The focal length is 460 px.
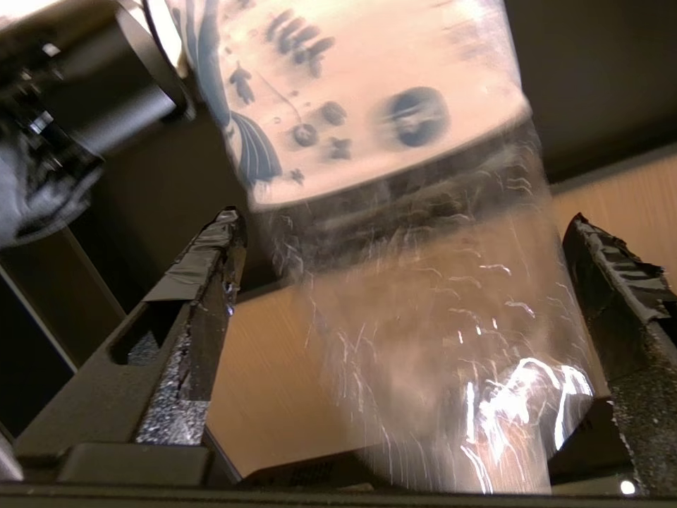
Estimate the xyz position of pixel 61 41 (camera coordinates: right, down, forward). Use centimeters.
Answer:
(-11.6, -8.9, 19.6)

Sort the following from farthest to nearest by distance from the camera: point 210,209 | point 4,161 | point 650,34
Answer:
point 210,209
point 650,34
point 4,161

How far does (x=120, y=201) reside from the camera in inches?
20.62

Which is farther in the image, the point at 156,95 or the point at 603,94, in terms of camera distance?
the point at 603,94

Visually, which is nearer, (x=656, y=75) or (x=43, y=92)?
(x=43, y=92)

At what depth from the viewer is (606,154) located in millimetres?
406

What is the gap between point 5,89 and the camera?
0.19 meters

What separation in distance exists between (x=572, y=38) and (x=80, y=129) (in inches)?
14.98

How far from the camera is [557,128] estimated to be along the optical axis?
405 mm

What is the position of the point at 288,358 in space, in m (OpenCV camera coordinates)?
(-0.056, 0.120, 0.524)

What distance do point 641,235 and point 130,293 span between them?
552mm

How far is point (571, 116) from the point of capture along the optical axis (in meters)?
0.40

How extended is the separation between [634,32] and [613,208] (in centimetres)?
15.1

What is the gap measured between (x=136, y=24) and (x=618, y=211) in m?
0.41

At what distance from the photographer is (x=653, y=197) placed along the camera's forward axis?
0.40 m

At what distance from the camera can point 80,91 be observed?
19.8cm

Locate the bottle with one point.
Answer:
(405, 282)

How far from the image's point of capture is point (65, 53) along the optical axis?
0.20 meters
